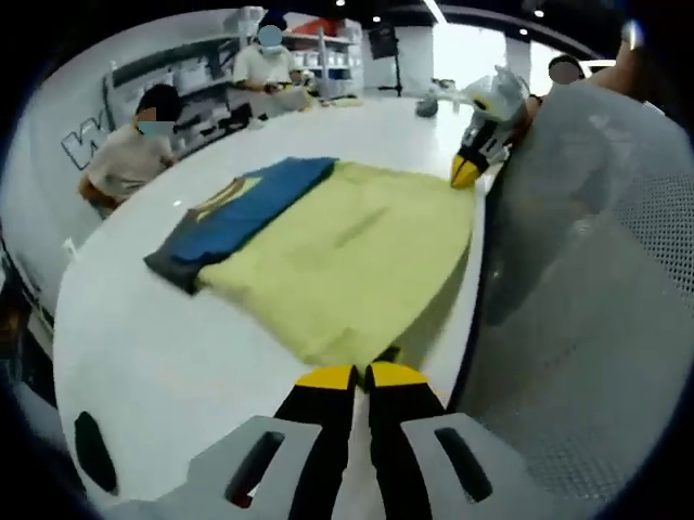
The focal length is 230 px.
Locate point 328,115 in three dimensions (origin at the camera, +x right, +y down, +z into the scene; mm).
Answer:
(-118, -703, 946)

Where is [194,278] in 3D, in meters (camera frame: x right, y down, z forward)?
(-0.174, 0.019, 0.211)

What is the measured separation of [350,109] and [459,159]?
990 mm

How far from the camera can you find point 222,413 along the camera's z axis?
123 mm

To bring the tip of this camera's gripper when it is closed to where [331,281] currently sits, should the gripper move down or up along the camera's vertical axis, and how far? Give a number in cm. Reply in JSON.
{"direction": "up", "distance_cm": 3.3}

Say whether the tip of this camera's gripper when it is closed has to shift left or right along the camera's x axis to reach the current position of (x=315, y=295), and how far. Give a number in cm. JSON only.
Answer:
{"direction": "left", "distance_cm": 2.9}

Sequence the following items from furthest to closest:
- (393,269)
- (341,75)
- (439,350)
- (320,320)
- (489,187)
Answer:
(341,75), (489,187), (393,269), (320,320), (439,350)

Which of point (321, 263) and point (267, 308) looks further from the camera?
point (321, 263)

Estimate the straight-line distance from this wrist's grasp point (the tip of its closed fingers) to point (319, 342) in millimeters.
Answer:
42

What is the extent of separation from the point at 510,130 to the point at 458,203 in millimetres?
144

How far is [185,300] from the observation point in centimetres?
20.1

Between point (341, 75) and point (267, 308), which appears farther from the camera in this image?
point (341, 75)

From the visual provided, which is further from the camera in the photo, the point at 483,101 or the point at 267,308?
the point at 483,101

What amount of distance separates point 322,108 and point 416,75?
3163 millimetres

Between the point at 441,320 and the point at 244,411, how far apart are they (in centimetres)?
16.6

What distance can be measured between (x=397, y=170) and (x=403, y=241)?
184 mm

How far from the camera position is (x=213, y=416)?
12.0 cm

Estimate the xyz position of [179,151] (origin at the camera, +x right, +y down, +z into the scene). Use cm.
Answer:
(-161.4, -103.4, 151.8)

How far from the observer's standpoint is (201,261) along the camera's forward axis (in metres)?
0.227

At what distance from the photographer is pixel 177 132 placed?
176.0 centimetres

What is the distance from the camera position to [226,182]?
0.427 metres

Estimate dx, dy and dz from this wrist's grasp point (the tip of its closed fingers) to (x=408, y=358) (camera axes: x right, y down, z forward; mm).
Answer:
(42, 17, 26)

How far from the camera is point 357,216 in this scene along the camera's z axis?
27.6cm

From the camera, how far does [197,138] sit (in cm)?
167.6

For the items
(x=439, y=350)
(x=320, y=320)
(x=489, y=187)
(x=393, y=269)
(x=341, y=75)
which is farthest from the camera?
(x=341, y=75)

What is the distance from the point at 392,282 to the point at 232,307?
14.8 centimetres

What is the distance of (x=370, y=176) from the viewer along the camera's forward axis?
1.152ft
